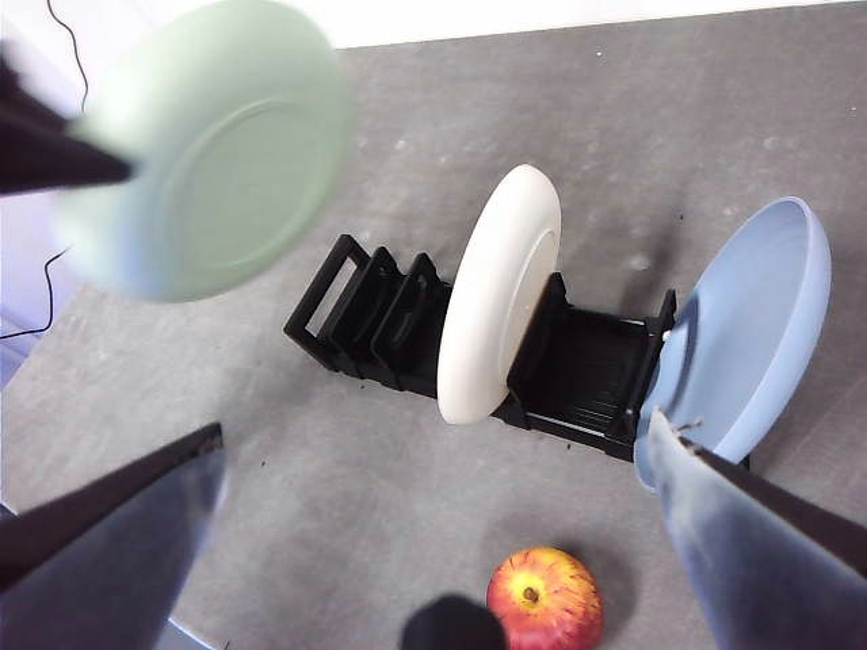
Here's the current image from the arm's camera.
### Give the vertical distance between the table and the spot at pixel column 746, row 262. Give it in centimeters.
8.1

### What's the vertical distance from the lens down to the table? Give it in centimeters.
46.5

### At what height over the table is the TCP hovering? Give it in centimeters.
34.9

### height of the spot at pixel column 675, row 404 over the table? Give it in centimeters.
1.6

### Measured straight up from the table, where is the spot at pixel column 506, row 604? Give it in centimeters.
5.8

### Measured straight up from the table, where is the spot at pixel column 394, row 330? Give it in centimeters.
4.7

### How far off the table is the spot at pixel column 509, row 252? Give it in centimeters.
18.1

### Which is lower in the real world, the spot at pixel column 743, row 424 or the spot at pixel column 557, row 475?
spot at pixel column 557, row 475

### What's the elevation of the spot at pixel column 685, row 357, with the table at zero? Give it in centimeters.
1.9

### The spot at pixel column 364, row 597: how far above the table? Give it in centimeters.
0.0

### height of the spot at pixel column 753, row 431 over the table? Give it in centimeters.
14.8

